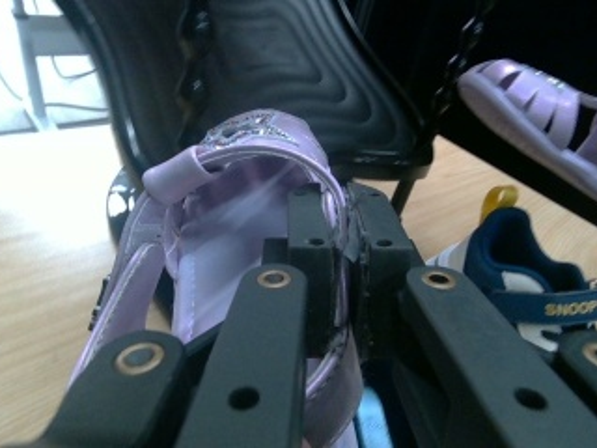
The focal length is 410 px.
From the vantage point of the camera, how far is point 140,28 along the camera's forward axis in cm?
28.3

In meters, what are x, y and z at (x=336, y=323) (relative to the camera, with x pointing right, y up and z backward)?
(0.009, -0.023, -0.091)

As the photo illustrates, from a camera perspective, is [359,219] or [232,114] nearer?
[359,219]

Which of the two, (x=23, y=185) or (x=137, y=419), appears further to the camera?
(x=23, y=185)

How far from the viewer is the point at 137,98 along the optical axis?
25.6 centimetres

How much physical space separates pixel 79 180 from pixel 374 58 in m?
0.319

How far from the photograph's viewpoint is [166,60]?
0.928ft

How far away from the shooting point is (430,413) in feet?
0.222

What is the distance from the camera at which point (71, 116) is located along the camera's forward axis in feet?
5.538

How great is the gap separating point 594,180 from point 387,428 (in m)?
0.230

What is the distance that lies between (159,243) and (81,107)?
1.926m

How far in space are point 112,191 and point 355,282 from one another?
338mm

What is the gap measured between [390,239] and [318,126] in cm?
24.9

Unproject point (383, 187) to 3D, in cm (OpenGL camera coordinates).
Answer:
(10.8, 4.6, -51.0)

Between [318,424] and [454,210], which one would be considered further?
[454,210]

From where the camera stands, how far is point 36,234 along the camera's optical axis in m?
0.335

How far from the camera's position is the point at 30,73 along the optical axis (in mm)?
1462

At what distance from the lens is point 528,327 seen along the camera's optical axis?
26.9 cm

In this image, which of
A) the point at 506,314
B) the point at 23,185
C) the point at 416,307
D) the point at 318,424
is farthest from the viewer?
the point at 23,185

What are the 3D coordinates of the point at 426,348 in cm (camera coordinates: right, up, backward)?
(2.1, -2.1, -6.7)

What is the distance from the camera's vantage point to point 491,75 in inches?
10.83

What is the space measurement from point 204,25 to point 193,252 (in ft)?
0.346

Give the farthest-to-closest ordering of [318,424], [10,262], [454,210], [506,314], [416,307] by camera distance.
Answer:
[454,210]
[10,262]
[506,314]
[318,424]
[416,307]
